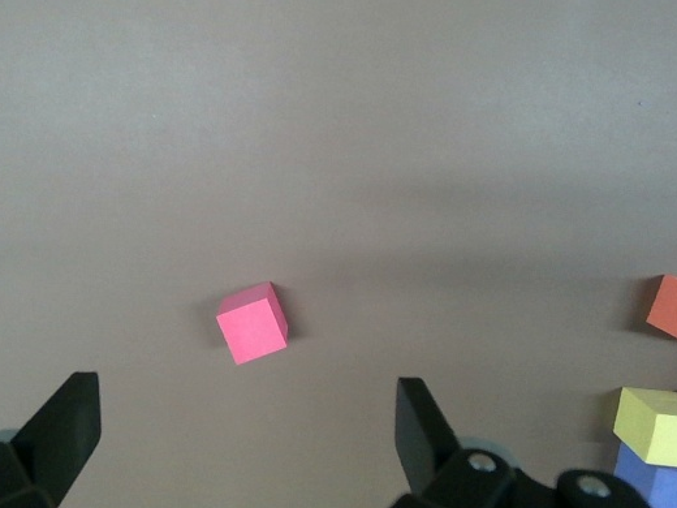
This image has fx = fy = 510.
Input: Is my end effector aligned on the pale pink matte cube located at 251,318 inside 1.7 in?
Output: no
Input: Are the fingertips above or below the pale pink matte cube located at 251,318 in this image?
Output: below
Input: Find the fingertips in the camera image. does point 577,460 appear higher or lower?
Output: lower
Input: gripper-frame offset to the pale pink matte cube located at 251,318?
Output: 0.8 in to the left, 3.2 in down, 14.4 in forward
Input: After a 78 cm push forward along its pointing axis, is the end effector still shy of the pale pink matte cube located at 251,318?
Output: no
